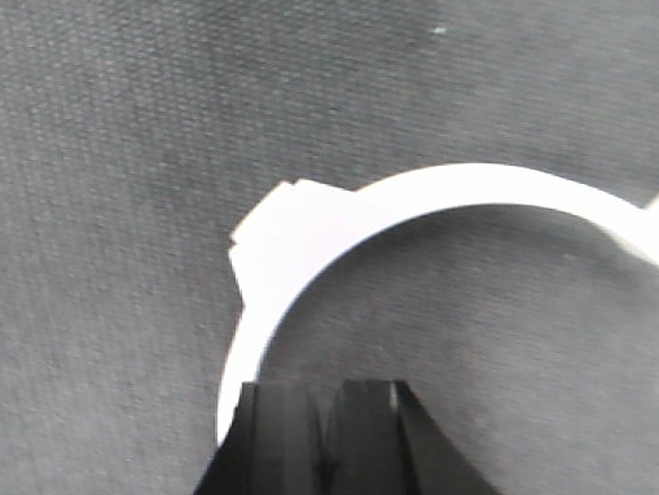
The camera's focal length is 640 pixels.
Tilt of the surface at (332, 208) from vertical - 17°
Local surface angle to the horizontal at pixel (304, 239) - 68°
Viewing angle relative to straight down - 13°
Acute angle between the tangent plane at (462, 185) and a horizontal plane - 14°
